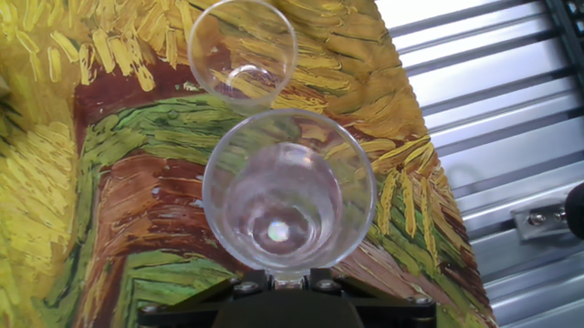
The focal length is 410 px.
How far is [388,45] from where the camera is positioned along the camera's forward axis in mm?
377

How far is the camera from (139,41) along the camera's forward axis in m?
0.37

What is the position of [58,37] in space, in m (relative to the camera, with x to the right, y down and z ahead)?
(-0.210, -0.109, 0.368)

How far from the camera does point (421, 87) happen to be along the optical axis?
38.3 cm

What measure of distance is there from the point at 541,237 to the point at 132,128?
0.38m

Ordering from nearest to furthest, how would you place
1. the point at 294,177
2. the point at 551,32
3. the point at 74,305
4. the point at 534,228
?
1. the point at 294,177
2. the point at 74,305
3. the point at 534,228
4. the point at 551,32

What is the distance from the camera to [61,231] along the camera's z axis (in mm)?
348

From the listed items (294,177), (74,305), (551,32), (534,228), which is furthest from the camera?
(551,32)

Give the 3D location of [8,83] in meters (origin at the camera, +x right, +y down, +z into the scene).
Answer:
(-0.249, -0.067, 0.360)

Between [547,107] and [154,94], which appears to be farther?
[547,107]

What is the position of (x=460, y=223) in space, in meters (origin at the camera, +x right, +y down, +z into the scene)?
(0.147, 0.056, 0.368)

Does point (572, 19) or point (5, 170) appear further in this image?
point (572, 19)

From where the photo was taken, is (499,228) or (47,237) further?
(499,228)

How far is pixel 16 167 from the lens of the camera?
13.89 inches

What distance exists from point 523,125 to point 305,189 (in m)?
0.23

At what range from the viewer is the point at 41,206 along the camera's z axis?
13.73 inches

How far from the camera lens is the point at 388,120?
14.82 inches

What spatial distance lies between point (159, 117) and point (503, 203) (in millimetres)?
318

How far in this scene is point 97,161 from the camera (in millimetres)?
357

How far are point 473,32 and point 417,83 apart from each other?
7.6 cm

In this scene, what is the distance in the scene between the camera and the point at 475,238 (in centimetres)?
36.9

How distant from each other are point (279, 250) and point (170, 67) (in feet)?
0.63

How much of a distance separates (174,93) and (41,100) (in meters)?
0.11
